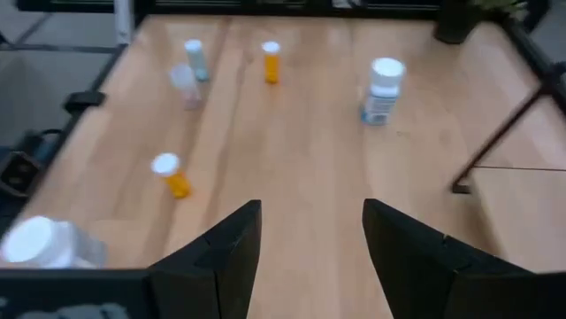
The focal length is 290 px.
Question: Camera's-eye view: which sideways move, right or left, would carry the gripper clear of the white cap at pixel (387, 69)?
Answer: left

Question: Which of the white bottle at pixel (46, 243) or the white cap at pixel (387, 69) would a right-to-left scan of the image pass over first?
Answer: the white cap

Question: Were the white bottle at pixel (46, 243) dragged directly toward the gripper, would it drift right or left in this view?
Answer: right

